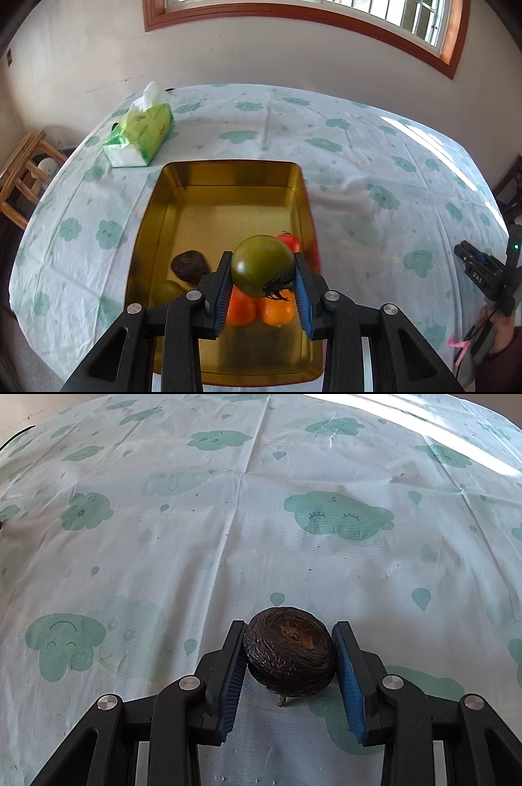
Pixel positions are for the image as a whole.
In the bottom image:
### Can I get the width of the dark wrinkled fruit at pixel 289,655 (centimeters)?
3.4 centimeters

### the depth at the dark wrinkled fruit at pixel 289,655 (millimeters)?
95 millimeters

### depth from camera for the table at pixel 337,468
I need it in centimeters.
21.5 centimeters

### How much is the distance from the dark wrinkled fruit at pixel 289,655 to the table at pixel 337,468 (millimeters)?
165 millimeters

